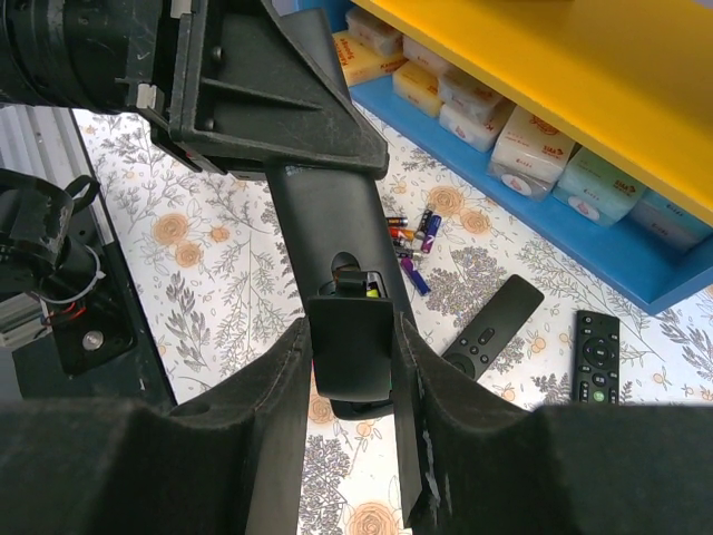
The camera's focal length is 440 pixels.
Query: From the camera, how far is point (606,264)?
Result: 43.2 cm, roughly.
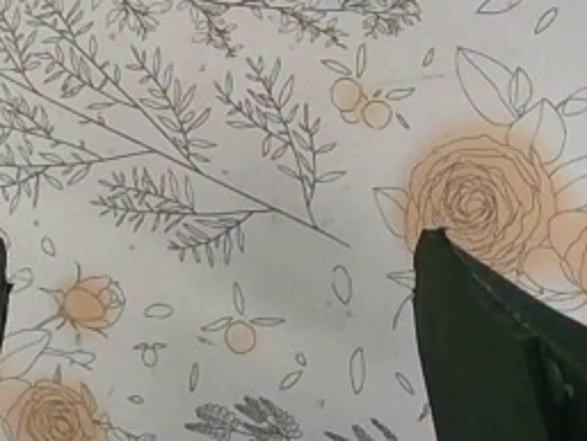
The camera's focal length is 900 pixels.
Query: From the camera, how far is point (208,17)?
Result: 26.2 cm, roughly.
